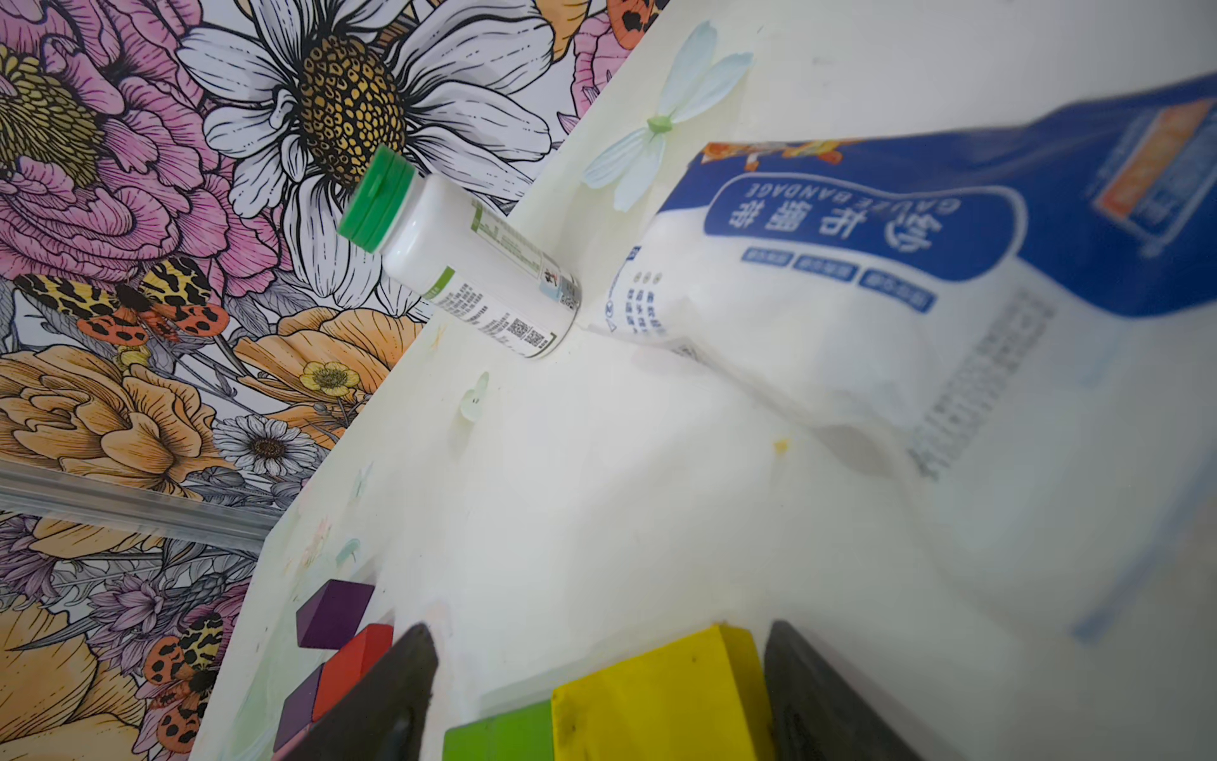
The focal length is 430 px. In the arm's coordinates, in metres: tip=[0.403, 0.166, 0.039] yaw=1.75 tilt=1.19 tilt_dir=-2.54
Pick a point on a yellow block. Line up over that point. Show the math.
Yellow block: at (657, 699)
Going straight down, the gripper lands at: (664, 645)
Gap right in the image ≈ -0.003 m
Gap up in the image ≈ -0.011 m
Image right, in the arm's axes = (cos(yaw), sin(yaw)) = (cos(1.75), sin(1.75)) = (-0.178, 0.984)
Image up, in the arm's axes = (-sin(yaw), cos(yaw)) = (-0.984, -0.178)
Move = gap right × image right + gap up × image up = -0.003 × (-0.178, 0.984) + (-0.011) × (-0.984, -0.178) = (0.011, -0.001) m
Target = tip + move = (0.403, 0.166) + (0.011, -0.001) = (0.414, 0.165) m
Distance to move = √(0.011² + (-0.001)²) = 0.011 m
Lined up before moving (within 0.02 m)? 0.011 < 0.02, so yes
